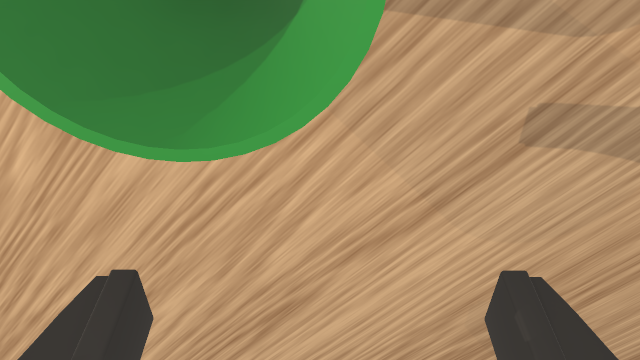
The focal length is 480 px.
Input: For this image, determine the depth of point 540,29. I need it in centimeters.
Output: 15.9 centimeters
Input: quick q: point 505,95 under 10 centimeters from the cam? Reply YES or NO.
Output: NO
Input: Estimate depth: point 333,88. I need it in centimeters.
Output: 8.6 centimeters
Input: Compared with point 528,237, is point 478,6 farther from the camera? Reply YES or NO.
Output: NO
